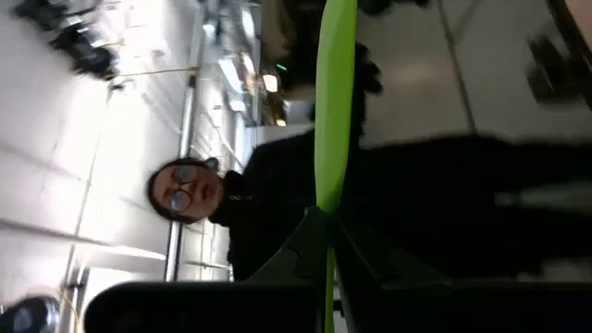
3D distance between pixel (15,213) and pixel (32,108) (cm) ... 77
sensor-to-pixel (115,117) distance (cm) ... 291
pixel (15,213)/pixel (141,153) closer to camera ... pixel (15,213)
